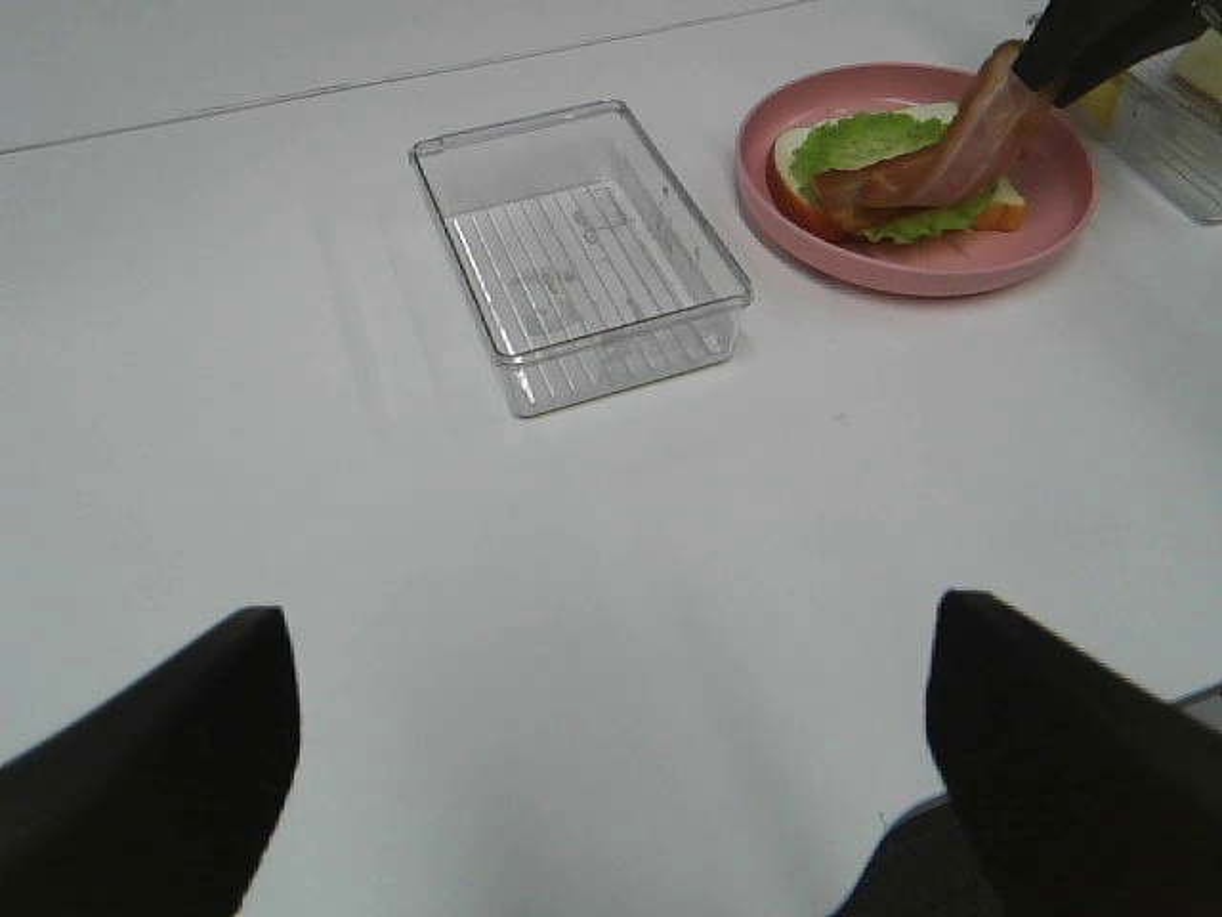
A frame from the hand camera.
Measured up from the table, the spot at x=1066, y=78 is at 9 centimeters.
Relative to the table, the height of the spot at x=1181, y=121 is 5 centimeters.
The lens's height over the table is 36 centimeters.
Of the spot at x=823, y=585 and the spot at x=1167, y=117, the spot at x=1167, y=117 is higher.
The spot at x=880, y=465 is 0 centimeters above the table.
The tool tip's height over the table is 24 centimeters.
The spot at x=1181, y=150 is 3 centimeters above the table.
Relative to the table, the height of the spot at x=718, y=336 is 2 centimeters.
